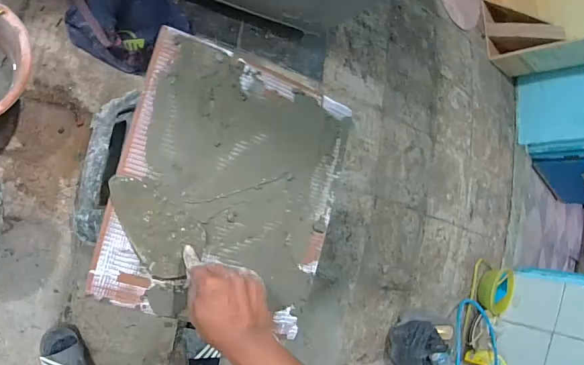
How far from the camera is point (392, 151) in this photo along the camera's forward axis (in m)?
1.538

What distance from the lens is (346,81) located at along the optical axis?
140.8 cm

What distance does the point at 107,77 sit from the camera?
98.3cm

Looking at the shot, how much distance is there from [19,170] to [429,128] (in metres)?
1.501

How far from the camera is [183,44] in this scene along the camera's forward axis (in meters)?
0.558

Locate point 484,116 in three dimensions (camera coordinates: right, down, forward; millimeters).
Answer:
(1016, -333, 1960)

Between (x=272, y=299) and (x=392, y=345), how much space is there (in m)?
1.045

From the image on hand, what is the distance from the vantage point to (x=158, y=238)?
0.528 m

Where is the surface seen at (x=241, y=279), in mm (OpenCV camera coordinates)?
(-59, 116, 487)

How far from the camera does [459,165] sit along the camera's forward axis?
1.789 m

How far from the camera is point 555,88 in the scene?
72.76 inches

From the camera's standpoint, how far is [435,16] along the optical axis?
1.782m

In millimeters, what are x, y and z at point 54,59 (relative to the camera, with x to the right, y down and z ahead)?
(-585, -327, 898)

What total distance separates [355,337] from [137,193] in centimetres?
115.0

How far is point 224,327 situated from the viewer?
452 millimetres
